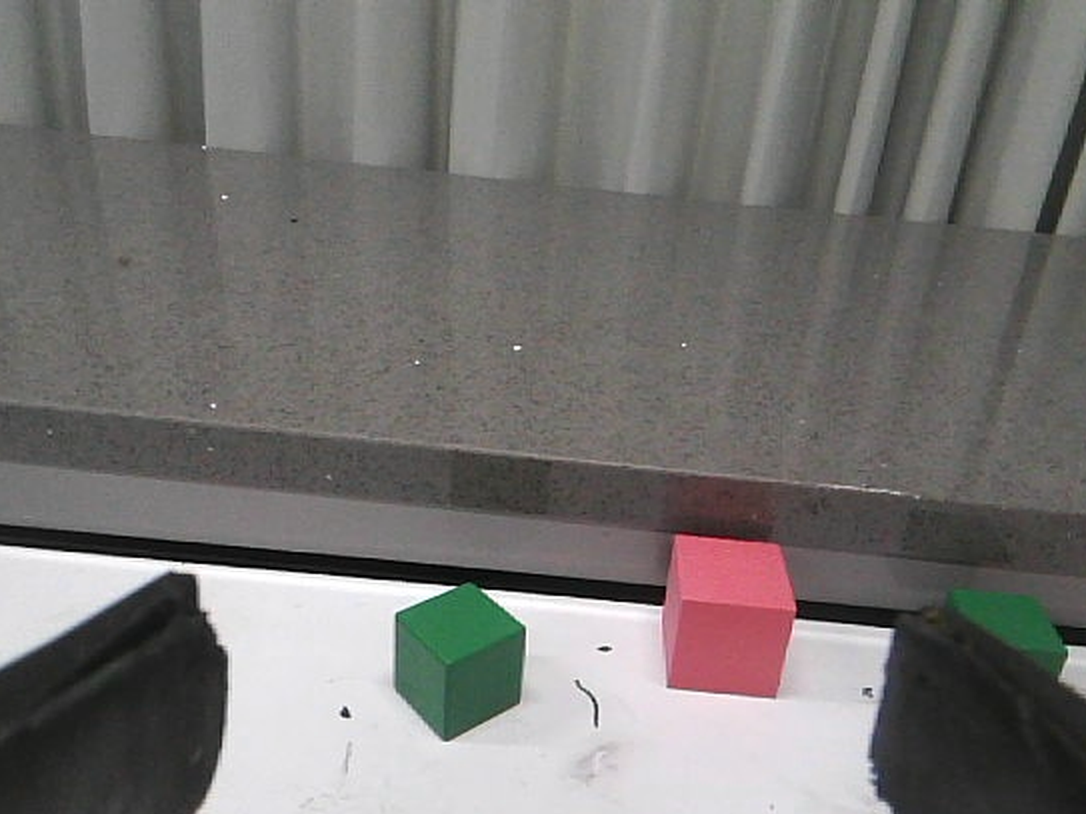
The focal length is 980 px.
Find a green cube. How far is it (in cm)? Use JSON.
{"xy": [461, 645], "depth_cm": 47.1}
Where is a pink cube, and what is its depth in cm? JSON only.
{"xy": [733, 605], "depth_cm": 50.0}
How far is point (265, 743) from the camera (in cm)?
47.1
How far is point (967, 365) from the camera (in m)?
0.73
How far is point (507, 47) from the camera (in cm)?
102.7
